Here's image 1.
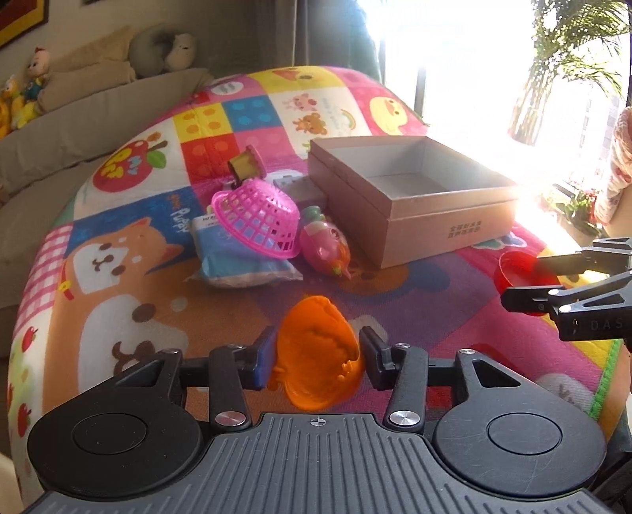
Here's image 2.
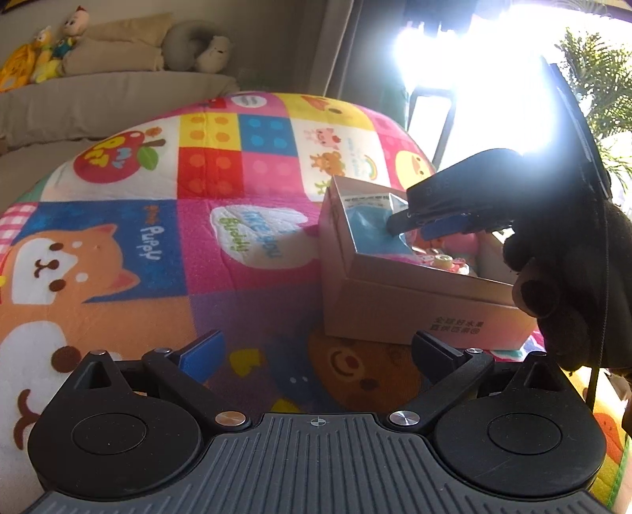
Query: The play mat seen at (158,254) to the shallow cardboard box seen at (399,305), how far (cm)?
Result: Roughly 21.0 centimeters
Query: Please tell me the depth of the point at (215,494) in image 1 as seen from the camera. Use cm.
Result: Roughly 3.7 centimeters
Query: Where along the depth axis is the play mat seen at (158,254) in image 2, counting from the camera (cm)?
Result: Roughly 24.3 centimeters
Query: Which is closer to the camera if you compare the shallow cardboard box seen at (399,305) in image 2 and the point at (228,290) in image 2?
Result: The shallow cardboard box seen at (399,305) in image 2
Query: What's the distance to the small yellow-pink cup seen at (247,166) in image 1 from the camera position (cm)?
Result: Roughly 39.4 centimeters
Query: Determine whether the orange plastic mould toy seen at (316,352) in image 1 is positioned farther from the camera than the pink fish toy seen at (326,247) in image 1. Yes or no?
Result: No
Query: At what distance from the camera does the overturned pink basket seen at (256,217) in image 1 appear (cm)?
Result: Roughly 20.3 centimeters
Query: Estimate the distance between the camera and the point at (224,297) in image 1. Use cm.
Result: Roughly 23.5 centimeters
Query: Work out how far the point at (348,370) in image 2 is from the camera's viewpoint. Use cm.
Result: Roughly 18.4 centimeters
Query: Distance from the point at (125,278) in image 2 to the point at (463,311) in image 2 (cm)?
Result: Roughly 26.6 centimeters
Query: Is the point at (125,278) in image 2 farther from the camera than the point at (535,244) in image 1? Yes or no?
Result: No
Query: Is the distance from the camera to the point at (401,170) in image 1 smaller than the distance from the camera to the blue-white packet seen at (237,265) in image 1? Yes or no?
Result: No
